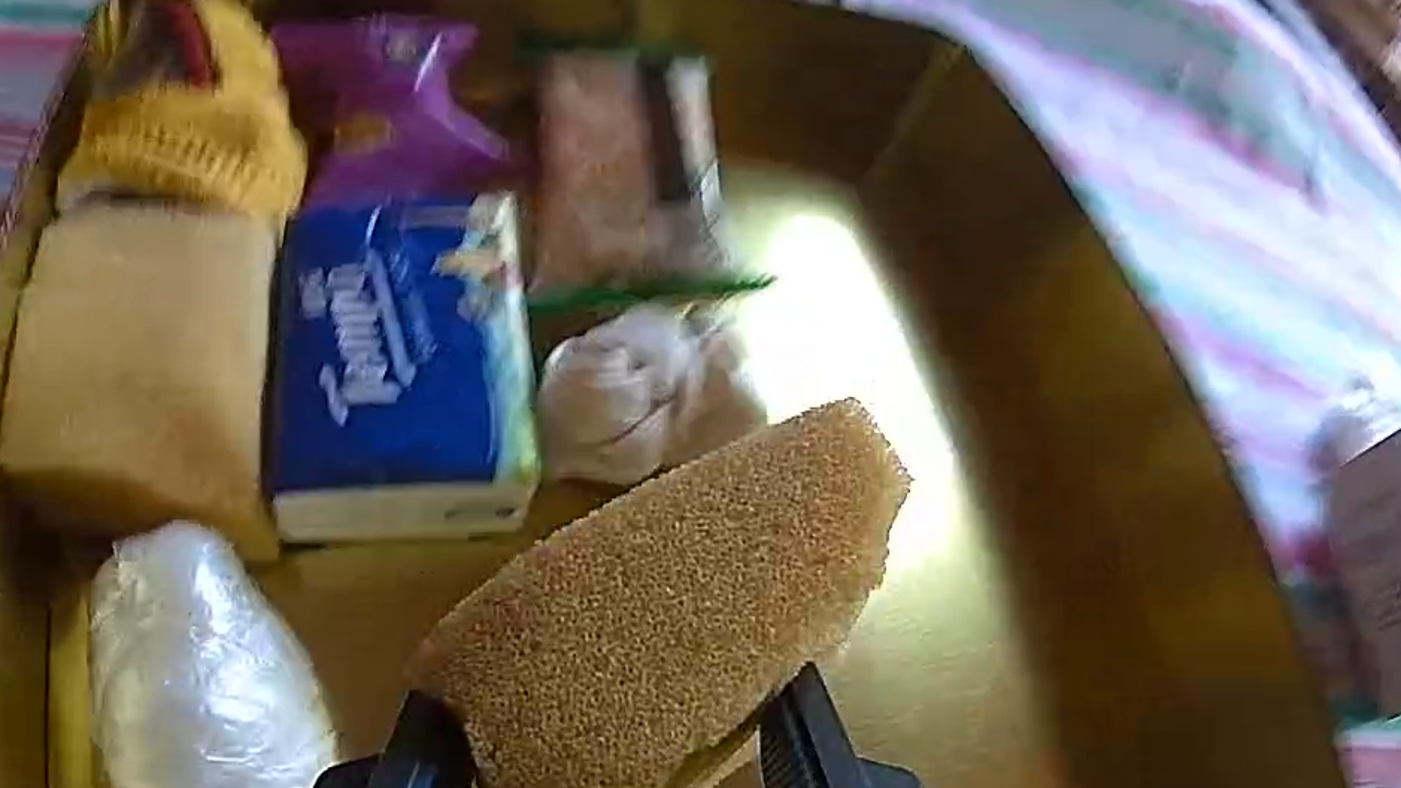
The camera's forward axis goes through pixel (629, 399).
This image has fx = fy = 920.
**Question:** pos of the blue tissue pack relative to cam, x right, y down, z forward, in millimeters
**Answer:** (-41, -12, 178)

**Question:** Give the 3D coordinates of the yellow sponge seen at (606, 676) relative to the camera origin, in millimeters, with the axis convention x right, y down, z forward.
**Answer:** (-1, 25, 98)

